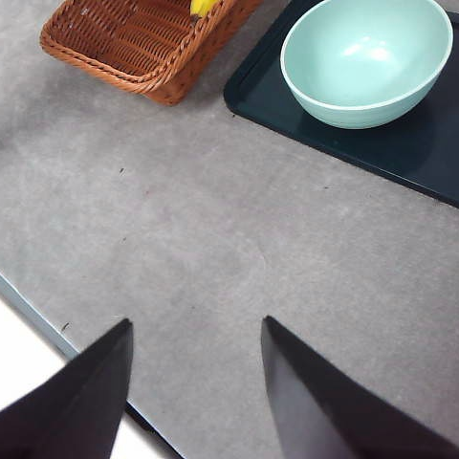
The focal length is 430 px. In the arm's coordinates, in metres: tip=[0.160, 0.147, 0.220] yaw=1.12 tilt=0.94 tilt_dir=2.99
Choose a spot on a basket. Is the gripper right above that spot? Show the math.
Basket: pixel (143, 47)
Spot straight below the gripper: (305, 412)
Offset right in the picture ≈ -0.131 m
Offset up in the picture ≈ 0.378 m
Picture right, in the arm's axes = (cos(yaw), sin(yaw)) = (cos(1.12), sin(1.12)) = (0.436, 0.900)
Picture up, in the arm's axes = (-sin(yaw), cos(yaw)) = (-0.900, 0.436)
Move = offset right · picture right + offset up · picture up = -0.131 · (0.436, 0.900) + 0.378 · (-0.900, 0.436) = (-0.397, 0.047) m
Goal = tip + move = (0.160, 0.147) + (-0.397, 0.047) = (-0.237, 0.194) m
Distance to move = √((-0.397)² + 0.047²) = 0.400 m
Lined up (within 0.02 m)? 0.400 ≥ 0.02, so no
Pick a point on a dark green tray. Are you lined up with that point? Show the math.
Dark green tray: pixel (434, 150)
Spot straight below the gripper: (305, 412)
Offset right in the picture ≈ 0.117 m
Offset up in the picture ≈ 0.180 m
Picture right, in the arm's axes = (cos(yaw), sin(yaw)) = (cos(1.12), sin(1.12)) = (0.436, 0.900)
Picture up, in the arm's axes = (-sin(yaw), cos(yaw)) = (-0.900, 0.436)
Move = offset right · picture right + offset up · picture up = 0.117 · (0.436, 0.900) + 0.180 · (-0.900, 0.436) = (-0.111, 0.184) m
Goal = tip + move = (0.160, 0.147) + (-0.111, 0.184) = (0.049, 0.331) m
Distance to move = √((-0.111)² + 0.184²) = 0.215 m
Lined up (within 0.02 m)? 0.215 ≥ 0.02, so no
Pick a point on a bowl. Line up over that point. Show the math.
Bowl: pixel (362, 61)
Spot straight below the gripper: (305, 412)
Offset right in the picture ≈ 0.083 m
Offset up in the picture ≈ 0.278 m
Picture right, in the arm's axes = (cos(yaw), sin(yaw)) = (cos(1.12), sin(1.12)) = (0.436, 0.900)
Picture up, in the arm's axes = (-sin(yaw), cos(yaw)) = (-0.900, 0.436)
Move = offset right · picture right + offset up · picture up = 0.083 · (0.436, 0.900) + 0.278 · (-0.900, 0.436) = (-0.214, 0.196) m
Goal = tip + move = (0.160, 0.147) + (-0.214, 0.196) = (-0.054, 0.343) m
Distance to move = √((-0.214)² + 0.196²) = 0.290 m
Already lined up (within 0.02 m)? 0.290 ≥ 0.02, so no
